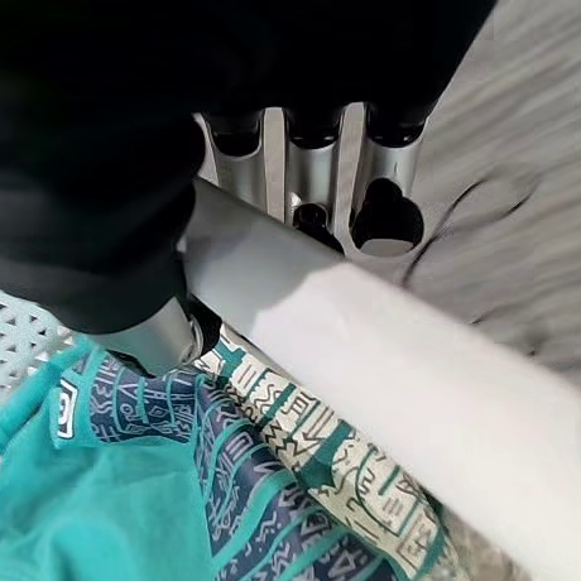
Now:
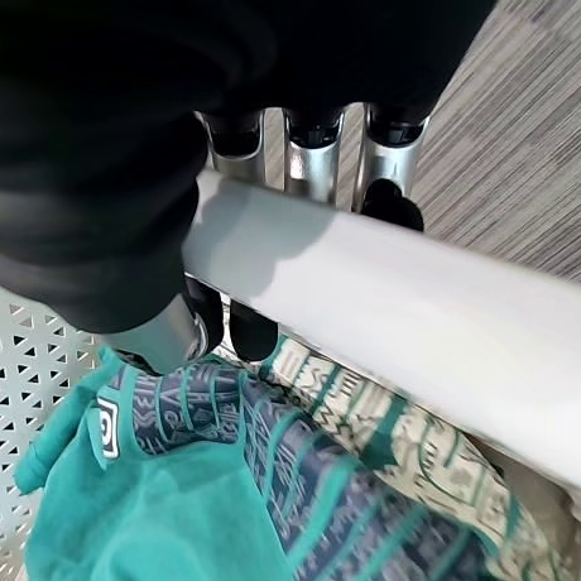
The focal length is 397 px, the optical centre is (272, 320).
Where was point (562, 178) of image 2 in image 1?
out of view
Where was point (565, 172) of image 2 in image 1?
out of view
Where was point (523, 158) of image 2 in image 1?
out of view
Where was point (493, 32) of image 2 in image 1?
out of view
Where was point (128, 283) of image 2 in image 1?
on the gripper
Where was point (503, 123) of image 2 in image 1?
out of view
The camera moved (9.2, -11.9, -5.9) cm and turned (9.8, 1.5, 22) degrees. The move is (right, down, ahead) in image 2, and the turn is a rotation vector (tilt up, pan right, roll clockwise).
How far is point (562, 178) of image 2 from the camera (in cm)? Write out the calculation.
In image 1: out of view, so can't triangulate
Depth: about 62.9 cm
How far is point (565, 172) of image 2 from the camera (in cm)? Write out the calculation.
In image 1: out of view, so can't triangulate
Depth: about 62.7 cm
